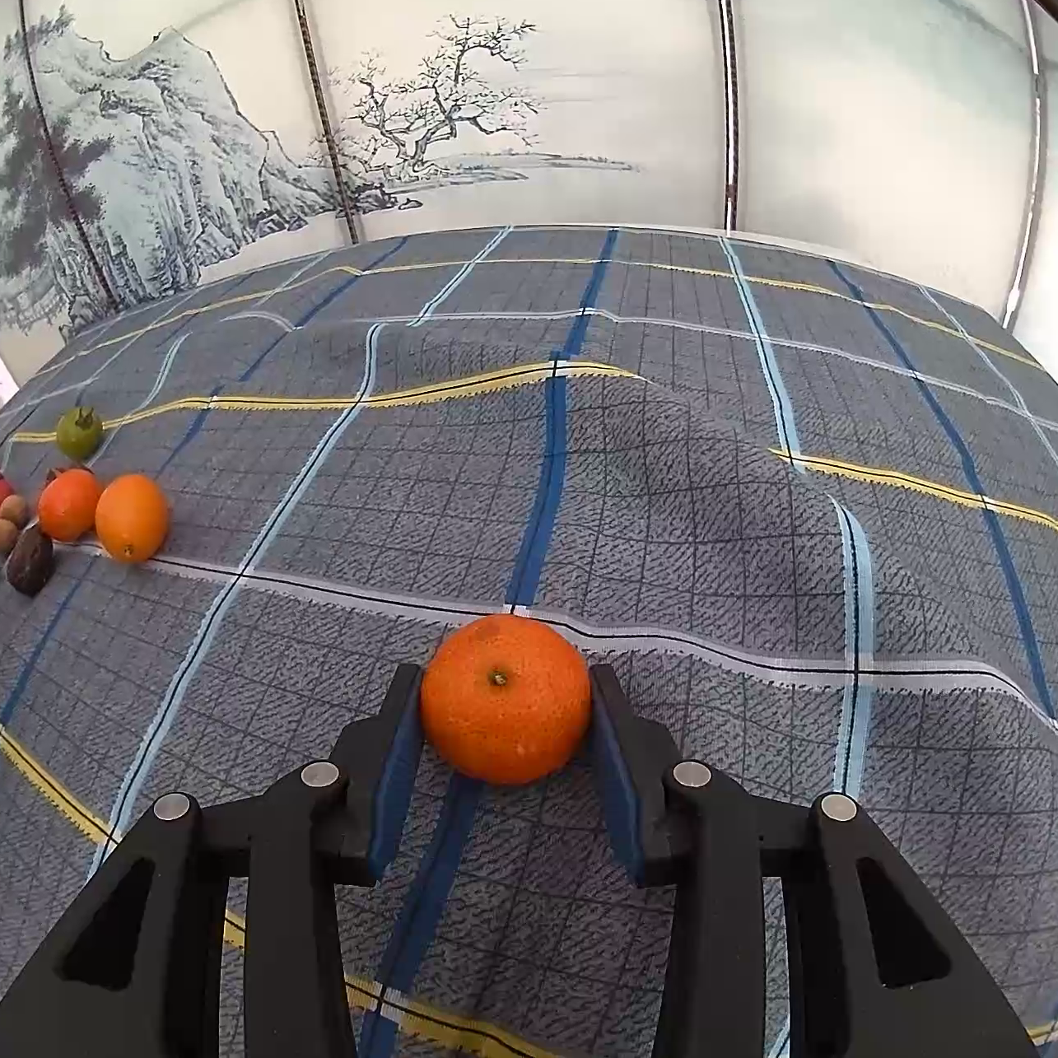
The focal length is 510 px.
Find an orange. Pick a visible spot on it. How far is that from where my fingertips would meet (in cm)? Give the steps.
Where the fingertips would meet: pixel (506, 684), depth ≈ 12.9 cm
Orange: pixel (506, 692), depth ≈ 10.0 cm
Forward = object depth - fingertip depth = 10.0 - 12.9 = -2.9 cm
Right of the fingertips ≈ 0.0 cm
Down from the fingertips ≈ -0.7 cm
Straight-line distance = √(forward² + right² + down²) = √((-2.9)² + 0.0² + (-0.7)²) = 3.0 cm
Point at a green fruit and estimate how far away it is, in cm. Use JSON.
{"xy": [81, 427], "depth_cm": 25.0}
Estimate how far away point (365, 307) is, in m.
0.33
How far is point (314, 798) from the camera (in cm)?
6.8
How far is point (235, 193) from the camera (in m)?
0.52
